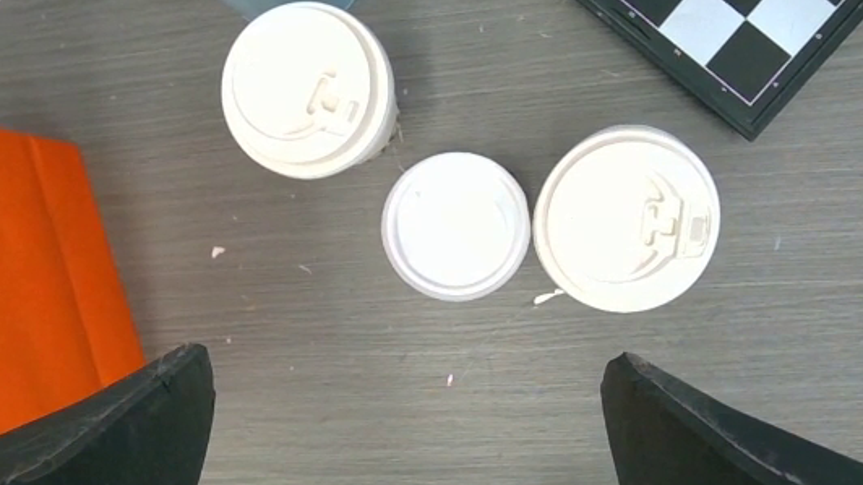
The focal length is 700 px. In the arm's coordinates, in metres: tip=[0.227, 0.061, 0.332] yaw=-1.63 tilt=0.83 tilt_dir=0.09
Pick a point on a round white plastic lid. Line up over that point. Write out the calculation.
Round white plastic lid: pixel (310, 114)
Going straight down, the gripper lands at: (484, 282)
Offset right in the image ≈ -0.082 m
Offset up in the image ≈ 0.089 m
Image right, in the arm's axes = (cos(yaw), sin(yaw)) = (cos(-1.63), sin(-1.63)) = (-0.059, -0.998)
Image up, in the arm's axes = (-sin(yaw), cos(yaw)) = (0.998, -0.059)
Move = offset right * image right + offset up * image up = -0.082 * (-0.059, -0.998) + 0.089 * (0.998, -0.059) = (0.094, 0.077) m
Goal = tip + move = (0.227, 0.061) + (0.094, 0.077) = (0.321, 0.138) m
Distance to move = sqrt(0.094^2 + 0.077^2) = 0.122 m
Lined up before the move (within 0.02 m)? 0.122 >= 0.02, so no
